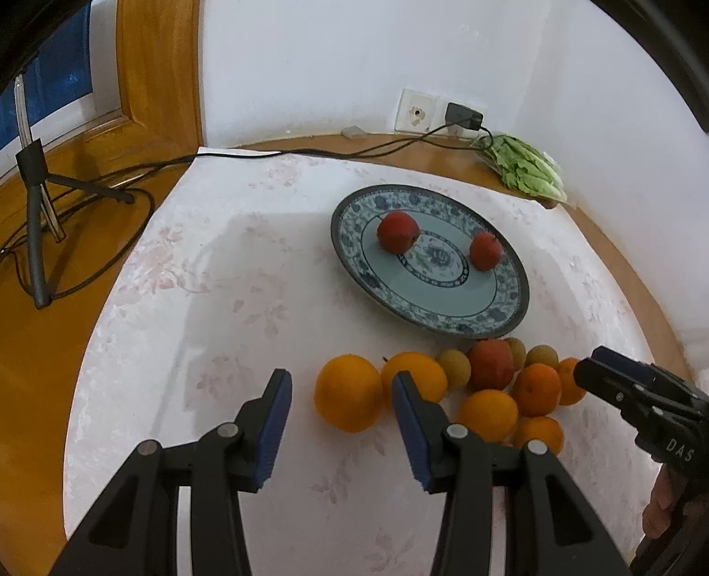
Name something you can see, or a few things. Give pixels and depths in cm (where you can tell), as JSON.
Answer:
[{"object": "red fruit", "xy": [490, 364], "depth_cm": 14.5}, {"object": "blue-patterned plate", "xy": [511, 309], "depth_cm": 19.5}, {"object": "small tripod", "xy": [35, 213]}]

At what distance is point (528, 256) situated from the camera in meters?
0.276

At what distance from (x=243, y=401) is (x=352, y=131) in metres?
0.427

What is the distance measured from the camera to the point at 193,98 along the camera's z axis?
239 millimetres

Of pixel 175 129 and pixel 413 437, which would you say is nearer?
pixel 413 437

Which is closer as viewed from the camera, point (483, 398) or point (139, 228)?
point (483, 398)

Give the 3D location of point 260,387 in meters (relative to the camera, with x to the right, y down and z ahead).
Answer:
(-0.050, 0.053, 0.136)

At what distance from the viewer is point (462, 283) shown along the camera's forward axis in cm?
21.3

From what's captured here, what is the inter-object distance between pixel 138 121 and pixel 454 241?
1.253 feet

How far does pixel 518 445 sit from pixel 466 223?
21.1 centimetres

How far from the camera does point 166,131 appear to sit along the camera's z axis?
0.248 meters

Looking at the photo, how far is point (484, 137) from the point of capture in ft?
1.422

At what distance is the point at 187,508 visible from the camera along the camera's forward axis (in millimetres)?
82

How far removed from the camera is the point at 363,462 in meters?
0.121

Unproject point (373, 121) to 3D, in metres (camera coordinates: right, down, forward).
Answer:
(0.036, -0.291, 0.427)

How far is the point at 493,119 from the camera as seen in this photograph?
54.7 cm

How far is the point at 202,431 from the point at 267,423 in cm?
6.5
